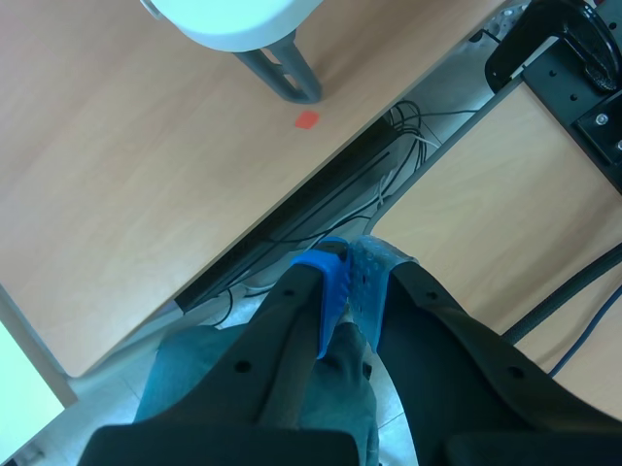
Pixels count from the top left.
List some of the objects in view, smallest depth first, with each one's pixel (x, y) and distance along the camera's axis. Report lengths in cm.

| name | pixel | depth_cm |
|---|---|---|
| black clamp | [578, 79] | 35.1 |
| black cable | [554, 303] | 36.6 |
| black cable | [604, 308] | 36.7 |
| red square sticker | [306, 119] | 43.1 |

